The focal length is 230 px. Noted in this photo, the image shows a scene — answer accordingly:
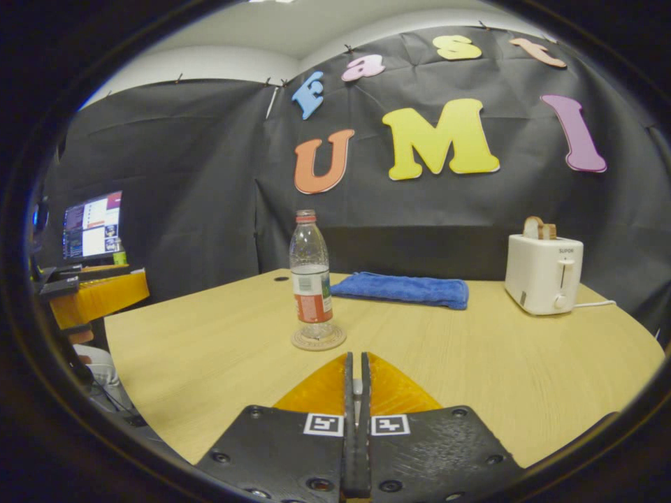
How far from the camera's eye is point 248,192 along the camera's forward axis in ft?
3.603

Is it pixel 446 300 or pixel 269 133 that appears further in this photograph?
pixel 269 133

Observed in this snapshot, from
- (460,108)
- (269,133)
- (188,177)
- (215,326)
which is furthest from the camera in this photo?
(269,133)

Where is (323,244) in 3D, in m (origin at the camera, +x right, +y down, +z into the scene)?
(-0.017, -0.012, 0.332)

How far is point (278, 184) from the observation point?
39.75 inches

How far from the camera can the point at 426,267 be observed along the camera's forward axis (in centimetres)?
64.9

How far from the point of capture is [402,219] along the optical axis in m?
0.682

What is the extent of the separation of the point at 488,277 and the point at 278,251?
2.947ft

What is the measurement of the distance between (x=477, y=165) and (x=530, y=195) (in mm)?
184

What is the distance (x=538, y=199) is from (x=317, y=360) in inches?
26.32

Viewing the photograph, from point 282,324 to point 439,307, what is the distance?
1.083 feet

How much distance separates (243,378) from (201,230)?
963 millimetres

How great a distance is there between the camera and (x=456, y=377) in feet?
0.635

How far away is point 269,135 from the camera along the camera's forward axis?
3.590ft

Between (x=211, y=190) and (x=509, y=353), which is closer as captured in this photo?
(x=509, y=353)

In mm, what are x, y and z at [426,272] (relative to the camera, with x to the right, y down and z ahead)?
(284, 75, 652)

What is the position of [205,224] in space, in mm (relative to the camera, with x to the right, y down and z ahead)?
(-652, -154, 973)

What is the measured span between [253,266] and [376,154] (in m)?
0.839

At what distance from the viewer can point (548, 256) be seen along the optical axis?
0.260m

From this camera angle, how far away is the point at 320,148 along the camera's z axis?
891 millimetres

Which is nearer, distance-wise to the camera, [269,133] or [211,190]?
[211,190]

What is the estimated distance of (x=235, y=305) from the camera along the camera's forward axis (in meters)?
0.517

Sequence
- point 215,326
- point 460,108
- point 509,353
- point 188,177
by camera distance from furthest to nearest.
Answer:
point 188,177, point 460,108, point 215,326, point 509,353
